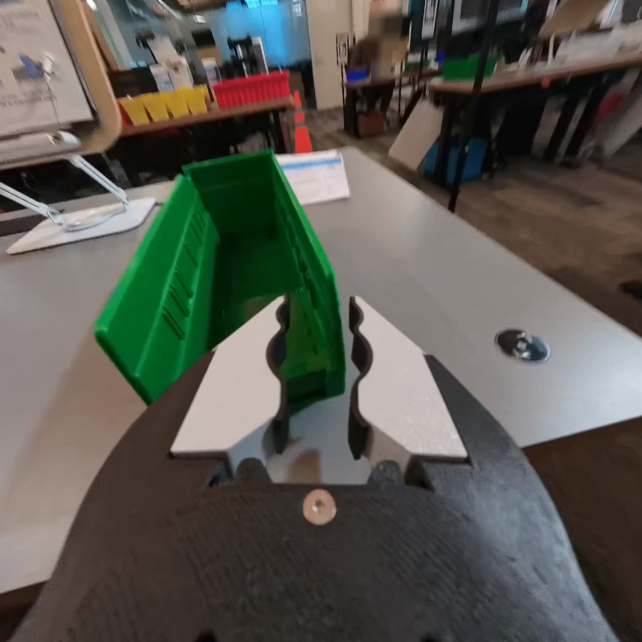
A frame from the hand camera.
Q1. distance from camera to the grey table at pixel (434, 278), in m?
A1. ~0.271 m

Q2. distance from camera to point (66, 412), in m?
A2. ~0.209 m

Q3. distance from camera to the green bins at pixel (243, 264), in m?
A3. ~0.330 m

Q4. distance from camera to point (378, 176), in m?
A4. ~0.512 m

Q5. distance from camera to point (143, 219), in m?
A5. ~0.492 m

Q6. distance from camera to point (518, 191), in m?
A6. ~2.057 m

